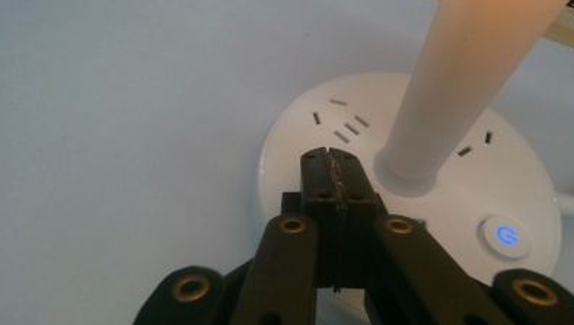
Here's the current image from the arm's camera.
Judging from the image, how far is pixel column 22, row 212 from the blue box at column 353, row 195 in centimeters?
Not in frame.
Need depth of pixel column 95, row 123 from the camera. In centimeters, please.
17.5 cm.
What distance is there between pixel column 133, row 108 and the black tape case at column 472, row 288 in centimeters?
Not in the image.
